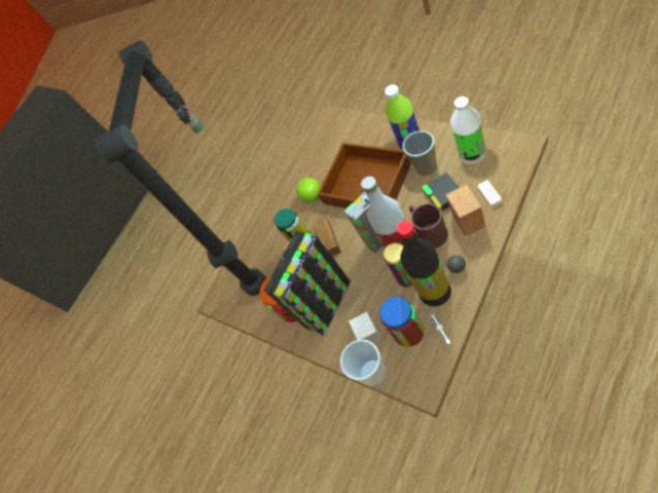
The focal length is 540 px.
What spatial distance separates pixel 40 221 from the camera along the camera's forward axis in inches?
96.58

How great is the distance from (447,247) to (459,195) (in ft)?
0.428

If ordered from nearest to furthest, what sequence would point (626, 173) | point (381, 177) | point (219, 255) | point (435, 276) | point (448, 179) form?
point (435, 276)
point (219, 255)
point (448, 179)
point (381, 177)
point (626, 173)

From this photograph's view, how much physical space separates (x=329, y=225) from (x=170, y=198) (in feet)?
1.489

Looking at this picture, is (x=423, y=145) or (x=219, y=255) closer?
(x=219, y=255)

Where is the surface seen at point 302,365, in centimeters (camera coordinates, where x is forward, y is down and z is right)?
(209.0, 46.3, -10.2)

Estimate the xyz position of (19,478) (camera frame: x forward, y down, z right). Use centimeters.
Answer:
(231.1, 100.5, -134.3)

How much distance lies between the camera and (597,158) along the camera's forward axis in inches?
81.47

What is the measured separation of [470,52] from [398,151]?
1404 mm

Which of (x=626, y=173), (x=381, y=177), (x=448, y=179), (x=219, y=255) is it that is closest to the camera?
(x=219, y=255)

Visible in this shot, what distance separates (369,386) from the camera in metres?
1.209

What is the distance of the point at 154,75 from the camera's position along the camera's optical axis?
132.3cm

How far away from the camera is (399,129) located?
1.408 metres

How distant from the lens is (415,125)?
55.93 inches

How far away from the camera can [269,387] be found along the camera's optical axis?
2094 mm

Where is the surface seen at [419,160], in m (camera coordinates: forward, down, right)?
(1.363, -0.218, 0.231)

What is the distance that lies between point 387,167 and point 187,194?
1.592m

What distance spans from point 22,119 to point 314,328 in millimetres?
1910

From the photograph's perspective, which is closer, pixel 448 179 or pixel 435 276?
pixel 435 276

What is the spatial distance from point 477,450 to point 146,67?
148.9cm

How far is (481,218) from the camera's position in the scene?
1.261 m

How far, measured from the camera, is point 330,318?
1315 mm
